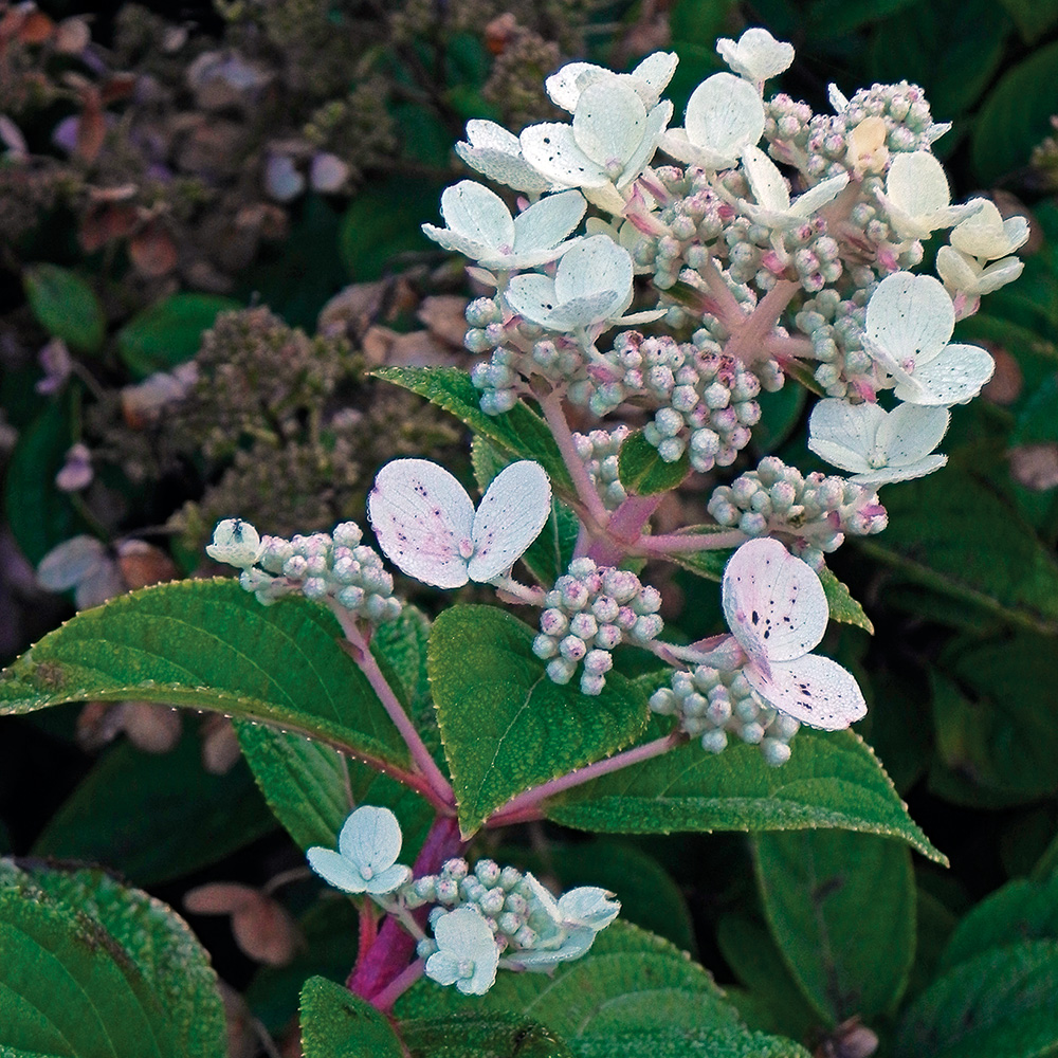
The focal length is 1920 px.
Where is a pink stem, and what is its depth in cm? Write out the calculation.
Pixel: (579, 778)
Edge pixels: (486, 824), (682, 733)
Size in the image = sqrt((682 - 486)**2 + (824 - 733)**2) = 216 px
Physical size ~ 3.6 cm
Depth = focal length * physical size / size in the image = 1920 * 3.6 / 216 = 32.0 cm
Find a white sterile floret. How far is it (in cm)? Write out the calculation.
Pixel: (786, 637)
Edge pixels: (744, 544), (831, 730)
Size in the image = sqrt((831 - 744)**2 + (730 - 544)**2) = 205 px
Physical size ~ 3.1 cm
Depth = focal length * physical size / size in the image = 1920 * 3.1 / 205 = 29.0 cm
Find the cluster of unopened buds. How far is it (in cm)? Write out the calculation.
Pixel: (464, 907)
Edge pixels: (308, 852), (587, 949)
Size in the image = sqrt((587 - 308)**2 + (949 - 852)**2) = 295 px
Physical size ~ 4.7 cm
Depth = focal length * physical size / size in the image = 1920 * 4.7 / 295 = 30.6 cm
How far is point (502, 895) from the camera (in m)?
0.302
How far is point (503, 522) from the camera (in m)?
0.297
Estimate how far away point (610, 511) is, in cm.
32.0
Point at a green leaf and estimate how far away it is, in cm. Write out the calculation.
Pixel: (747, 795)
Edge pixels: (544, 804), (893, 791)
Size in the image = sqrt((893 - 544)**2 + (804 - 791)**2) = 349 px
Physical size ~ 5.9 cm
Depth = focal length * physical size / size in the image = 1920 * 5.9 / 349 = 32.5 cm
